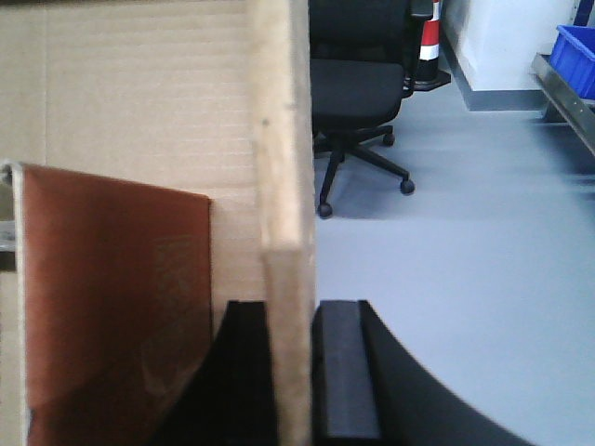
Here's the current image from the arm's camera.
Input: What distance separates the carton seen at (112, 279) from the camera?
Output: 0.16m.
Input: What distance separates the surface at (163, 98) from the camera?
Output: 0.27m.
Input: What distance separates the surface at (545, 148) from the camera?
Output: 1.96m.
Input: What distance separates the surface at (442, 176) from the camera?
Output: 1.85m.
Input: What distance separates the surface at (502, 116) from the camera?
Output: 2.17m.
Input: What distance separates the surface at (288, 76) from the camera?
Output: 0.08m.
